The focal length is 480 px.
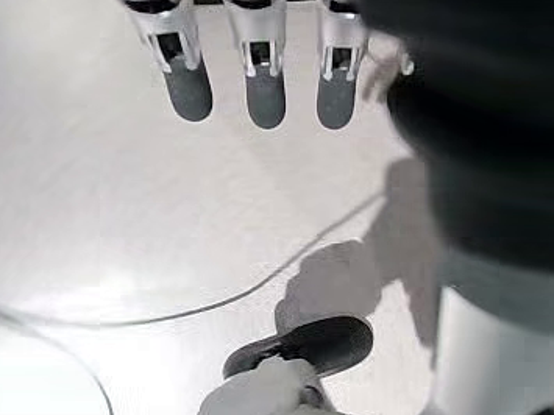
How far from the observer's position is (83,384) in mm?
608

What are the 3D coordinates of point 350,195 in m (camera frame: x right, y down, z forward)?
(0.104, -0.016, 0.676)

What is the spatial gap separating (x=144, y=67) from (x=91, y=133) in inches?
4.50

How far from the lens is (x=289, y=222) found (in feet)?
2.173

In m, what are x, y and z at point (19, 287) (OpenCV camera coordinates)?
(-0.329, 0.105, 0.621)

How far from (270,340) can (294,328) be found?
1.41 inches

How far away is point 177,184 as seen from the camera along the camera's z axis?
2.156ft

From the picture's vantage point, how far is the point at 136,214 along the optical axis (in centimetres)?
64.6

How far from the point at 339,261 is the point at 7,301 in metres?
0.435

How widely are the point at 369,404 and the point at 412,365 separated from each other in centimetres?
8.1

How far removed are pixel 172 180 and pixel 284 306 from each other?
23.0 cm

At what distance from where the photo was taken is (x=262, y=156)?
2.212ft

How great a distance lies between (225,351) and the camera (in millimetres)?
627

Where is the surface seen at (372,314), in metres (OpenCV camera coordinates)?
(0.133, 0.150, 0.651)

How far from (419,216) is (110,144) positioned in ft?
1.432

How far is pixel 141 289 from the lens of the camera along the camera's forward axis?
63.1 cm

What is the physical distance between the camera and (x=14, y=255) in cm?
62.7

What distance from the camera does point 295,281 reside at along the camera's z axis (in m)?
0.650
